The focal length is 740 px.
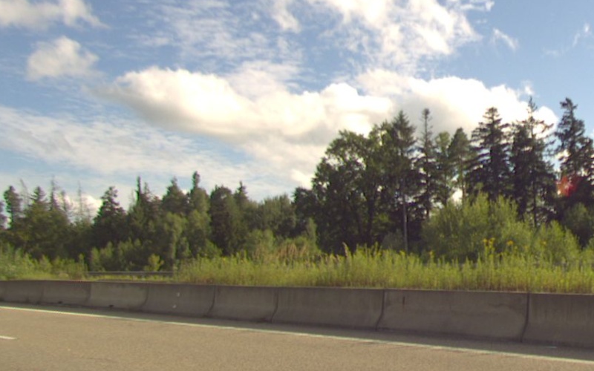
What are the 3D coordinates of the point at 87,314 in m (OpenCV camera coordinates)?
(-5.99, 3.72, 23.31)

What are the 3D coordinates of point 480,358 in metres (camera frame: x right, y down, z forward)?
(2.61, 2.39, 10.19)

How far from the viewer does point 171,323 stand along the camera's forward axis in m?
18.9

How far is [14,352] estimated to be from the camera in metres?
13.3

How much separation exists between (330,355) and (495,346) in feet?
8.87

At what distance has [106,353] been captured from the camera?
1284cm

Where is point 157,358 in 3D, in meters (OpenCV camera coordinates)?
(-2.08, 2.58, 11.86)

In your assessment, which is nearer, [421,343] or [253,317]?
[421,343]

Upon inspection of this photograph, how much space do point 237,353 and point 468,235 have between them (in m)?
31.7

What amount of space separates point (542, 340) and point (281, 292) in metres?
7.28

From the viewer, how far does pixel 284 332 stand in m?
15.1

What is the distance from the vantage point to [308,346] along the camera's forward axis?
498 inches

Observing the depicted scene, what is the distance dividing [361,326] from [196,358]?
4118mm

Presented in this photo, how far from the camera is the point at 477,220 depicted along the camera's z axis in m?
42.3

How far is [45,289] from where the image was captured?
27910mm

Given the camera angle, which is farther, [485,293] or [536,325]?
[485,293]

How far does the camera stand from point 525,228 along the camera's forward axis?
4103cm

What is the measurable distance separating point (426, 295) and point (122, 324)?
861 cm

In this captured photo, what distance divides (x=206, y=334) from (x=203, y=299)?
4.45 m

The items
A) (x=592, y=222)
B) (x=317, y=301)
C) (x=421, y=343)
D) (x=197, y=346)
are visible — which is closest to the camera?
(x=421, y=343)

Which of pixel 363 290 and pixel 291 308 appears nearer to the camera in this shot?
pixel 363 290

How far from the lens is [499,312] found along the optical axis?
12159 mm

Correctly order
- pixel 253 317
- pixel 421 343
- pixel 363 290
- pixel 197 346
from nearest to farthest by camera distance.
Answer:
pixel 421 343
pixel 197 346
pixel 363 290
pixel 253 317
